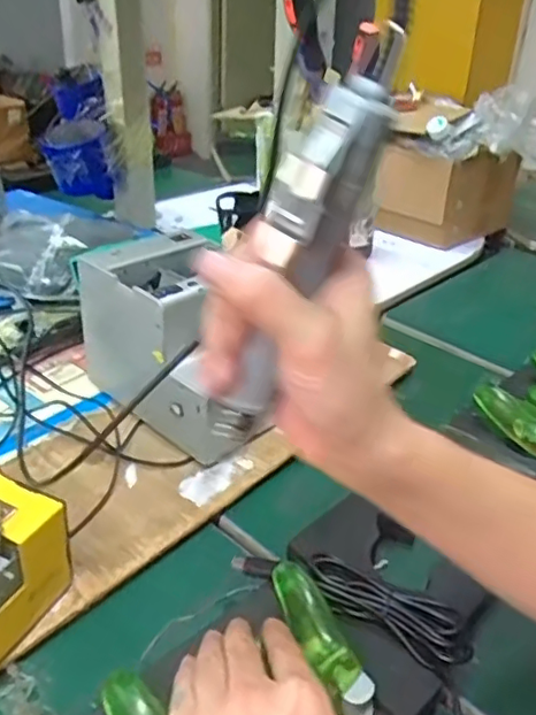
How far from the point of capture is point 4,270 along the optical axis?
79.2 cm

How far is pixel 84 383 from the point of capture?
68.5 cm

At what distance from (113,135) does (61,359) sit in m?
0.466

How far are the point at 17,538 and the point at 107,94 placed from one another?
0.802 metres

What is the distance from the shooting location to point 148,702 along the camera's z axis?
0.338m

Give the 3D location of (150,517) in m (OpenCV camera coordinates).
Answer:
(-0.095, 0.129, 0.529)

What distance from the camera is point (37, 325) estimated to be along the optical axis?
28.85 inches

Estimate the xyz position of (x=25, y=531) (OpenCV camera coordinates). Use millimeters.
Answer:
(-150, 108, 408)

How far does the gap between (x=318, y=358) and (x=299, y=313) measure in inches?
0.83

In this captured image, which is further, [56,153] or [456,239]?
[456,239]

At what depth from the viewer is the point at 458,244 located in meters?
1.124

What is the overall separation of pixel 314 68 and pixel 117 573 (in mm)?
542

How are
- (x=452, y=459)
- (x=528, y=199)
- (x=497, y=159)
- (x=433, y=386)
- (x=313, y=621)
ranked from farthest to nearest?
1. (x=528, y=199)
2. (x=497, y=159)
3. (x=433, y=386)
4. (x=313, y=621)
5. (x=452, y=459)

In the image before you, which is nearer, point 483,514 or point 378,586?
point 483,514

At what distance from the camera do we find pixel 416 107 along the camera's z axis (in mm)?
1167

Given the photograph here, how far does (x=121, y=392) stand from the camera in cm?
68.6

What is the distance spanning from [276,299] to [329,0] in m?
0.577

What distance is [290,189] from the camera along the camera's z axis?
0.869 feet

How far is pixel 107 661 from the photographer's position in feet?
1.420

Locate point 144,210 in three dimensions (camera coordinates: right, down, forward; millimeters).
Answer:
(-214, -254, 1109)

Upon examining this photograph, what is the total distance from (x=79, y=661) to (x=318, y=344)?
29.4 cm

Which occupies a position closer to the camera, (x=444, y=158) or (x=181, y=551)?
(x=181, y=551)

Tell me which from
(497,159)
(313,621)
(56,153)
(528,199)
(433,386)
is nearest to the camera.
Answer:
(313,621)
